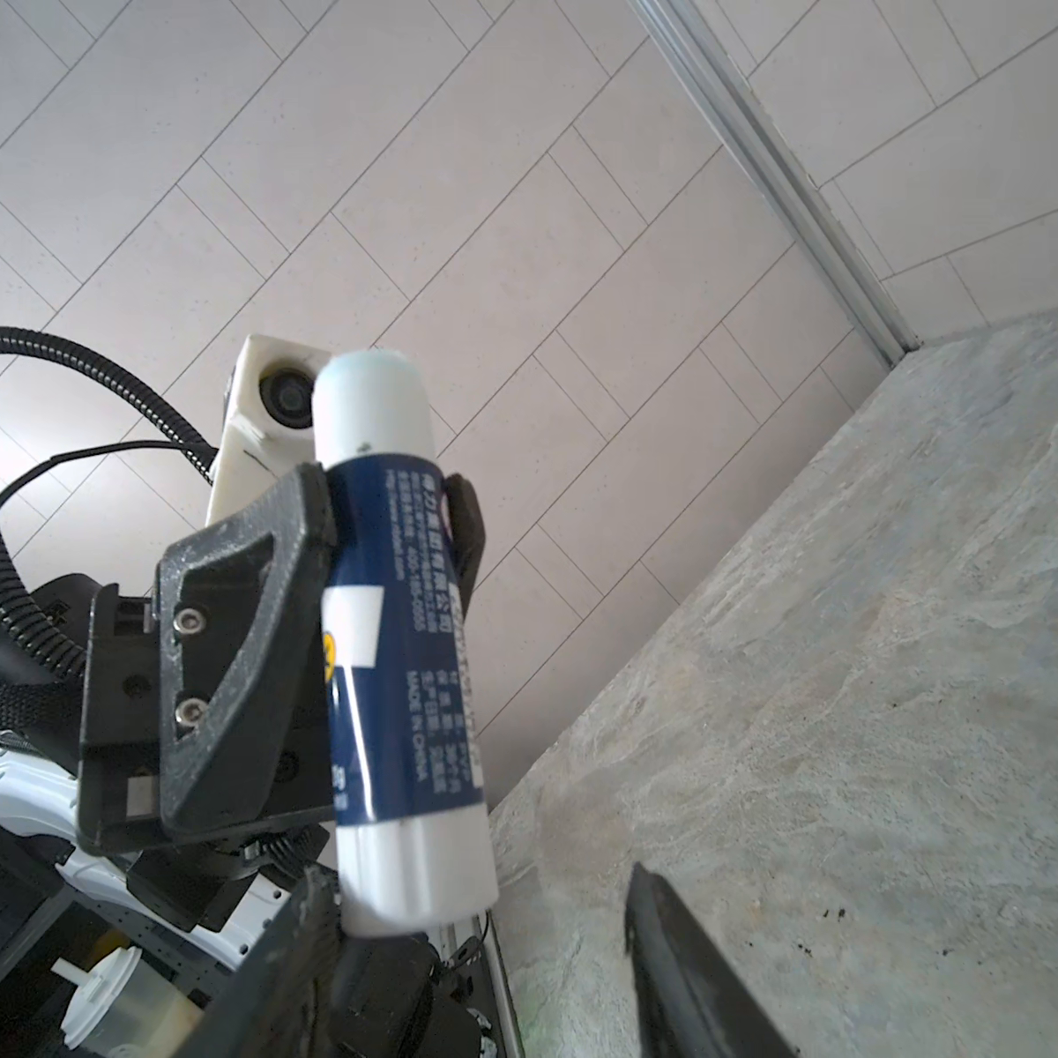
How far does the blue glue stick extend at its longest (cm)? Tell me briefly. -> Taking its longest dimension, the blue glue stick measures about 9.4 centimetres.
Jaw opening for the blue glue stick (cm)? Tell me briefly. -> A gripper closing on the blue glue stick needs an opening of about 2.4 centimetres.
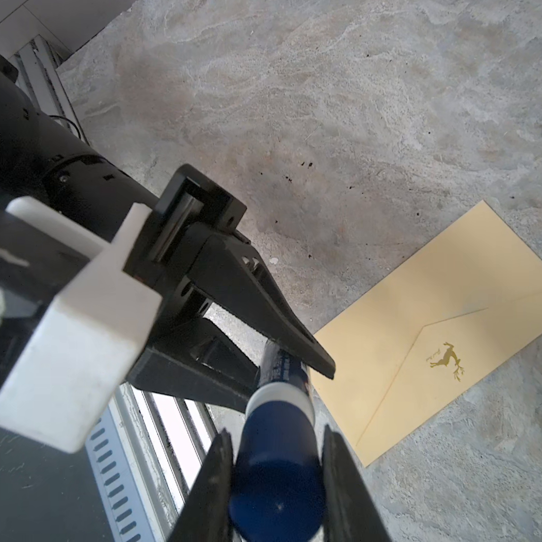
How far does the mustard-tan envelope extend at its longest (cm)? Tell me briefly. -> Taking its longest dimension, the mustard-tan envelope measures about 22.1 centimetres.
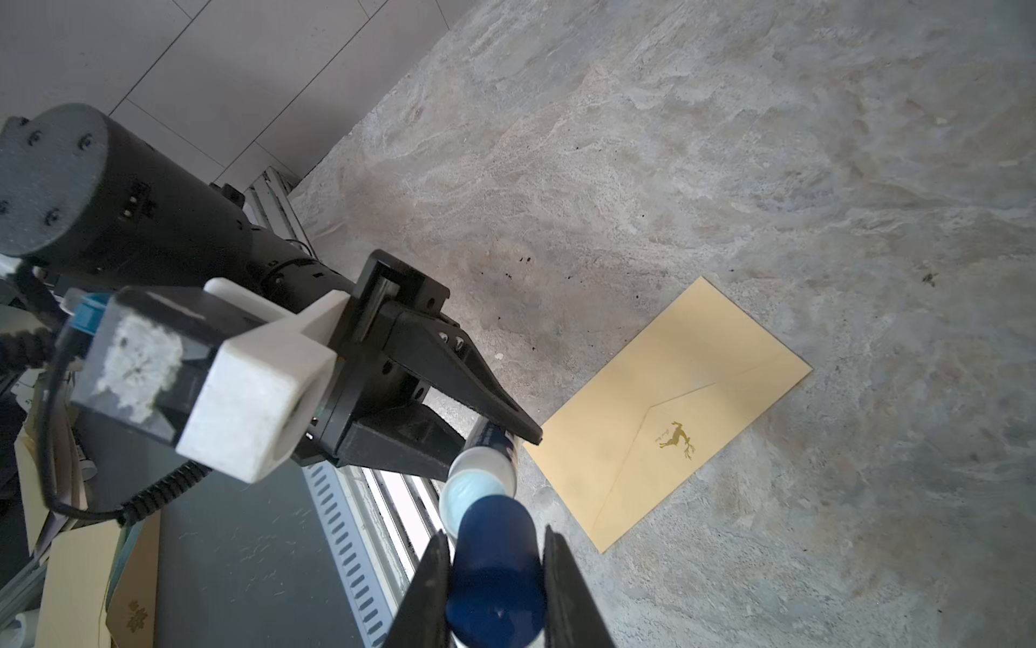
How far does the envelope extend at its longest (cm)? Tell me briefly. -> Taking its longest dimension, the envelope measures about 22.1 centimetres.
